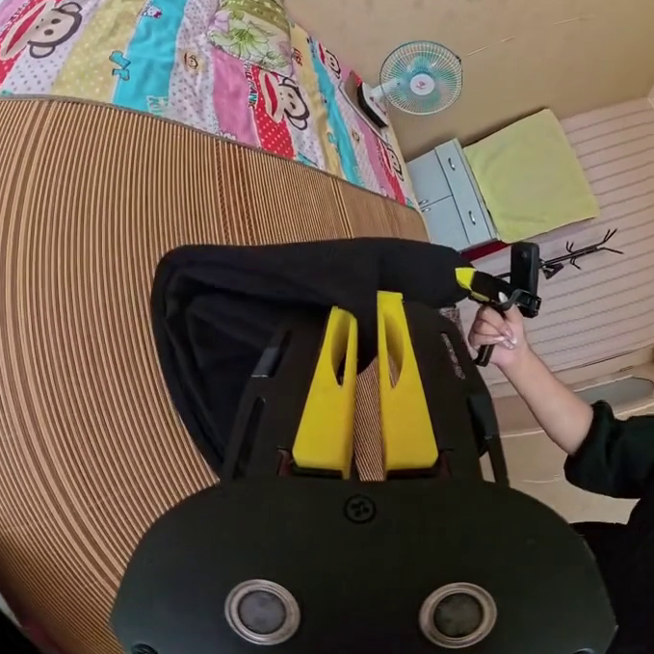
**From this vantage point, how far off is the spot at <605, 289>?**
1673 mm

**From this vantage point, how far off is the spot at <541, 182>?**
1636 mm

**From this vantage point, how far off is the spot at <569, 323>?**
1988 mm

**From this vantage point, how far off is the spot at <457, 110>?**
1510 mm

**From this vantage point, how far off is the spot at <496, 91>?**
1272 mm

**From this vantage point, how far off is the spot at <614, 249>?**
1529 mm

